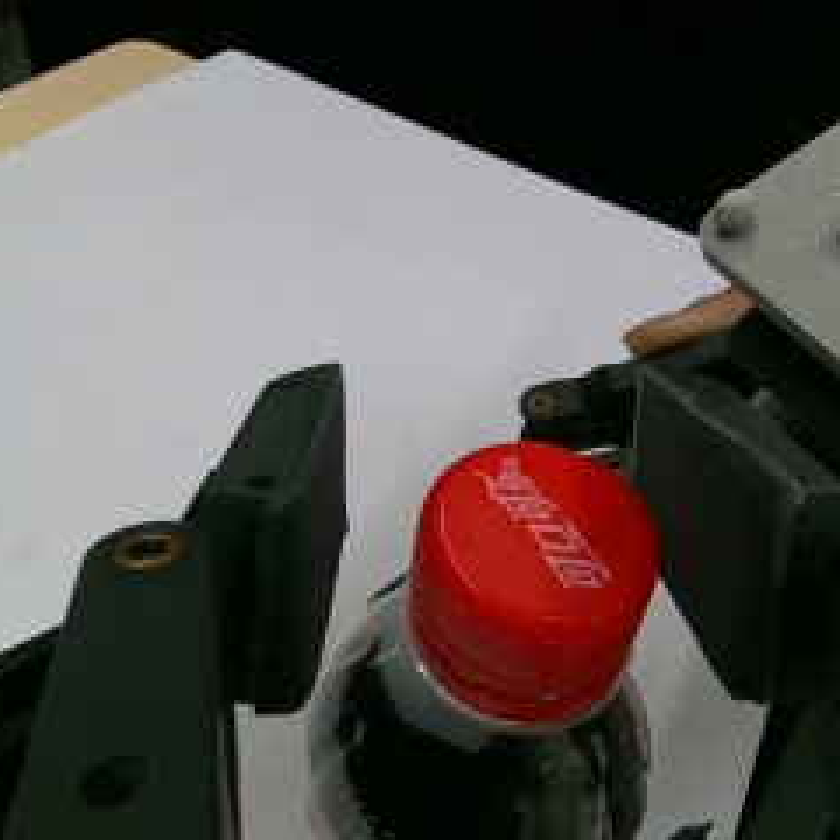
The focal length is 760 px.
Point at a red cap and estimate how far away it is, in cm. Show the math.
Pixel: (533, 575)
Edge pixels: (417, 546), (640, 620)
Apparent size = √((640 − 417)² + (620 − 546)²) = 235 px
Actual size ≈ 2.7 cm
Depth = focal length × actual size / apparent size = 760 × 2.7 / 235 = 8.7 cm
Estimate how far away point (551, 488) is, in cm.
9.7
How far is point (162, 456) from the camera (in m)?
0.33
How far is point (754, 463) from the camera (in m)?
0.08
